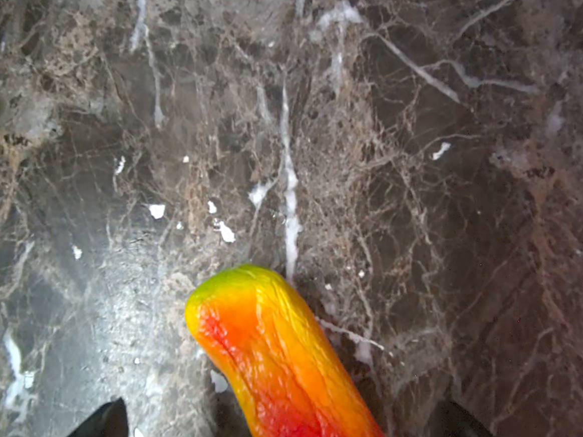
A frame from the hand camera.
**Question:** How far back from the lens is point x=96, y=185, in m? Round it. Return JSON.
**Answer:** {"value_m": 0.14}

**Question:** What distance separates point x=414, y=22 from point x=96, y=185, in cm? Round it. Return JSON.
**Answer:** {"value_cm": 16}

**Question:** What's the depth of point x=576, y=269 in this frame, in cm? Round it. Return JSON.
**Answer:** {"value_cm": 14}

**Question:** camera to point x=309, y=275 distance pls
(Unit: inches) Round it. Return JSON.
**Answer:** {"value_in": 5}

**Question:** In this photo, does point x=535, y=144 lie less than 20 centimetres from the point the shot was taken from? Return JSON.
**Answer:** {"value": true}

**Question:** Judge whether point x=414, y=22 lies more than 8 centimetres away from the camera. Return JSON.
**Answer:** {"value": true}

